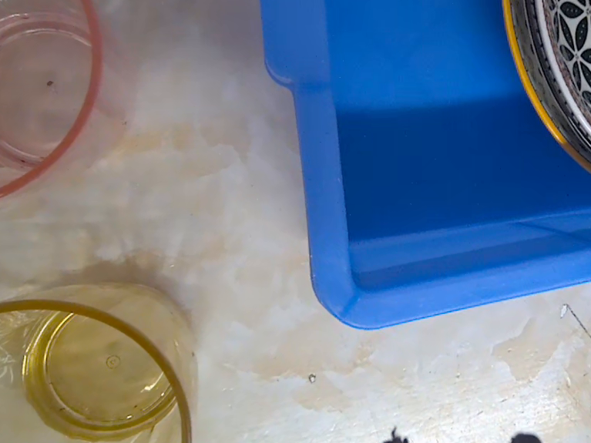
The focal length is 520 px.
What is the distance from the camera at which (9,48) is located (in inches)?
10.05

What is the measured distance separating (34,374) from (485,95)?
234 mm

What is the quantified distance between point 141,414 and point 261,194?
103 millimetres

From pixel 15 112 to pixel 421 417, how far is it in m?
0.227

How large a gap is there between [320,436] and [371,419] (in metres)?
0.026

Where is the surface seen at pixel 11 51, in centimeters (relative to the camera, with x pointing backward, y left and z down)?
(-25.5, 11.0, -6.7)

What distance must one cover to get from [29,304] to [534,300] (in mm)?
227

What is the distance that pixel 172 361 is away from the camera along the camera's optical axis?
180mm

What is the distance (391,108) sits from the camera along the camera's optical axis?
25.7 cm

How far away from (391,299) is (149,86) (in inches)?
6.02

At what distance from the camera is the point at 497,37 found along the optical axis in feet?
0.840

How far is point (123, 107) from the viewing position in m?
0.261

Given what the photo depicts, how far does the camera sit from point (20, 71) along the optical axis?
256mm

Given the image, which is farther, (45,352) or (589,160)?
(45,352)

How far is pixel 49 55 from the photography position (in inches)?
10.07

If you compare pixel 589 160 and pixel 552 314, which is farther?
pixel 552 314

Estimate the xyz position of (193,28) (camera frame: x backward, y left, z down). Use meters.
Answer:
(-0.259, 0.043, -0.084)

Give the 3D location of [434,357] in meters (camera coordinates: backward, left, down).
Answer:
(-0.273, -0.075, 0.068)

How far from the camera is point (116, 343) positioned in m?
0.266

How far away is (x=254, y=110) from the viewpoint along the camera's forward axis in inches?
10.31
